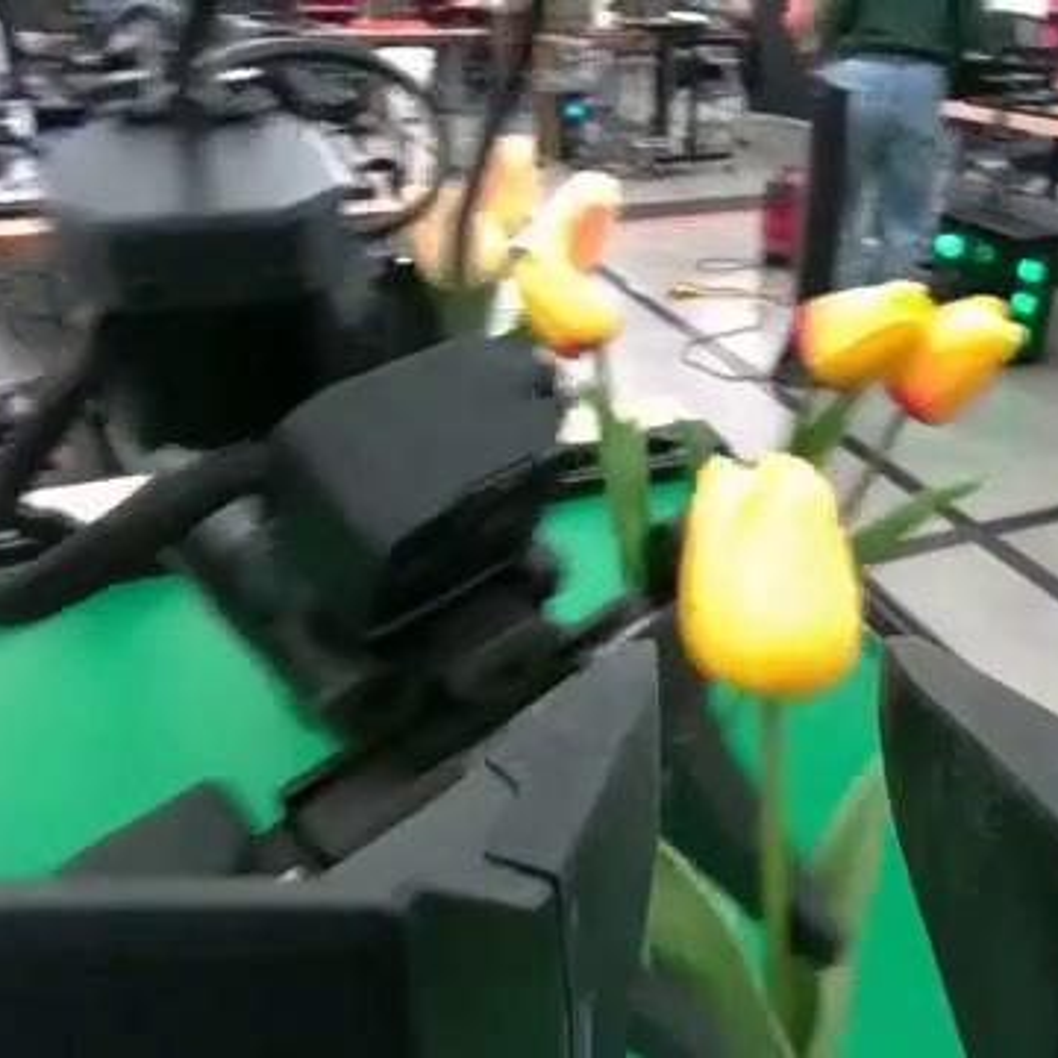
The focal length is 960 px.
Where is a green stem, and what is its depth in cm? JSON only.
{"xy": [774, 841], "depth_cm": 20.1}
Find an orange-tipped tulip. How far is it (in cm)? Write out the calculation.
Position in the image: (977, 339)
Opposite edges: (909, 415), (999, 303)
Span in pixels = √((999 - 909)² + (415 - 303)²) = 144 px
True span ≈ 4.6 cm
Distance = focal length · true span / span in pixels = 960 · 4.6 / 144 = 30.7 cm
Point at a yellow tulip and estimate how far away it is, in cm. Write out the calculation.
Position in the image: (768, 562)
Opposite edges: (769, 456), (769, 695)
Span in pixels = 695 - 456 = 239 px
True span ≈ 5.0 cm
Distance = focal length · true span / span in pixels = 960 · 5.0 / 239 = 20.1 cm
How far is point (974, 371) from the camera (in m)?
0.313
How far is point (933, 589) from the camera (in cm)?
220.0
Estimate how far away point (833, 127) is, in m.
2.999
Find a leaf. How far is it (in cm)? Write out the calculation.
Position in the image: (695, 950)
Opposite edges: (670, 973), (738, 944)
Span in pixels = √((738 - 670)² + (973 - 944)²) = 74 px
True span ≈ 1.4 cm
Distance = focal length · true span / span in pixels = 960 · 1.4 / 74 = 18.2 cm
